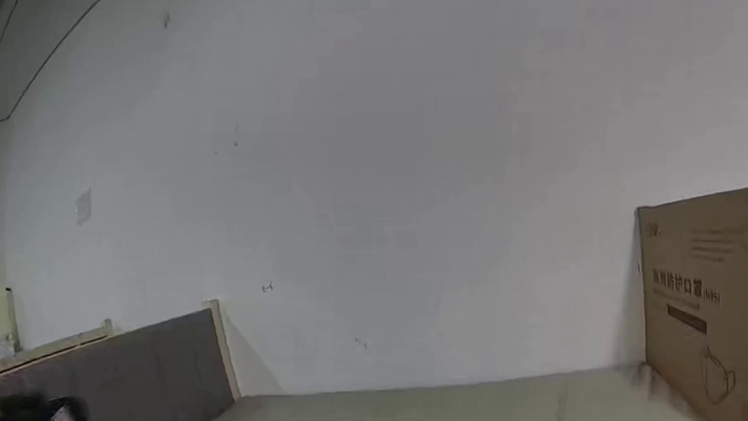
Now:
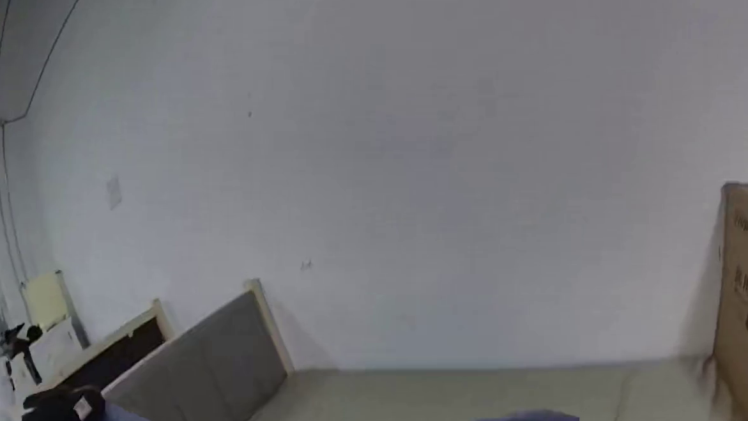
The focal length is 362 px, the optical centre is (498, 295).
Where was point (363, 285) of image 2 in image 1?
[318, 306]
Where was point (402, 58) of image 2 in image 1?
[374, 107]
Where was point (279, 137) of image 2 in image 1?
[259, 166]
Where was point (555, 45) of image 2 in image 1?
[496, 101]
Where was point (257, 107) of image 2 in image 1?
[243, 138]
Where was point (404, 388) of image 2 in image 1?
[351, 405]
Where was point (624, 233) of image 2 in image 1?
[553, 252]
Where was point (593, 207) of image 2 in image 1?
[526, 230]
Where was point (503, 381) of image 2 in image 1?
[448, 394]
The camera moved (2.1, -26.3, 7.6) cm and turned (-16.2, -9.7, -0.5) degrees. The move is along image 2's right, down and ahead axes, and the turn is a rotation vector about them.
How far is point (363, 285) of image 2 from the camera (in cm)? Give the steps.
Match in image 1: (318, 306)
Lens distortion: too large to triangulate
Depth by eye ≈ 109.3 cm
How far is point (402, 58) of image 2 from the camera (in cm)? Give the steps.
Match in image 1: (374, 107)
Lens distortion: too large to triangulate
Depth by eye ≈ 79.3 cm
